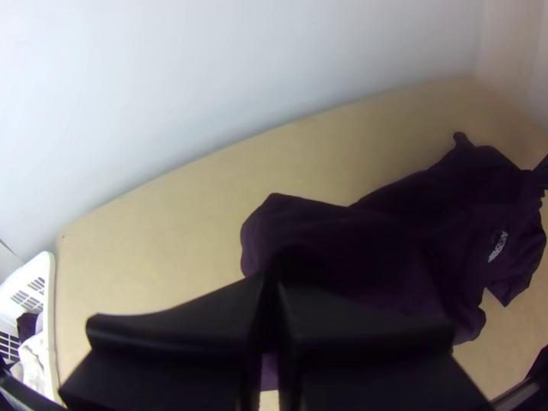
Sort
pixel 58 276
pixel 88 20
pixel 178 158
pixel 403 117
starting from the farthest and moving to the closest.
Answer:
pixel 178 158
pixel 403 117
pixel 58 276
pixel 88 20

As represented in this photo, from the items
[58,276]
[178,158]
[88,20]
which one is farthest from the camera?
[178,158]

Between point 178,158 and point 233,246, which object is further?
point 178,158

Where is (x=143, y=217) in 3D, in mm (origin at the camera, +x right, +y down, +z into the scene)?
(-228, 20, 419)

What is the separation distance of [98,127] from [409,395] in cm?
60.3

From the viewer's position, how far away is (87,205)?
0.551m

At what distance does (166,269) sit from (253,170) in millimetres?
216

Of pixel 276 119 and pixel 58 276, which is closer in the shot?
pixel 58 276

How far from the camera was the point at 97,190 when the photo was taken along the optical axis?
1.768ft

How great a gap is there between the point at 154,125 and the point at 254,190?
0.921 feet

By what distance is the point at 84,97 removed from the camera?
1.276 ft

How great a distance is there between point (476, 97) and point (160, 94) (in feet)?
2.584

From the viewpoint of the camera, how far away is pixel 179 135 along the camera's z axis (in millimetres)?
541

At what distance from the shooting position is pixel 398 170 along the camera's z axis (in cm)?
39.6

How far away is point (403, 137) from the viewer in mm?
445

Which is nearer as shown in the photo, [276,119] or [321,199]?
[321,199]

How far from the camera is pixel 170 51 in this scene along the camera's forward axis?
405 millimetres

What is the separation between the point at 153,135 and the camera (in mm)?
514

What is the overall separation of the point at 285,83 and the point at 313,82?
0.237 feet

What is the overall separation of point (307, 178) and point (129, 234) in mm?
315

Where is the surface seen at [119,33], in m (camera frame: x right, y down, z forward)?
(-0.277, -0.315, 0.337)

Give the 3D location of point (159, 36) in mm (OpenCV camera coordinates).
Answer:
(-208, -312, 376)

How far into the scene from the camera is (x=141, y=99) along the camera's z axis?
450mm
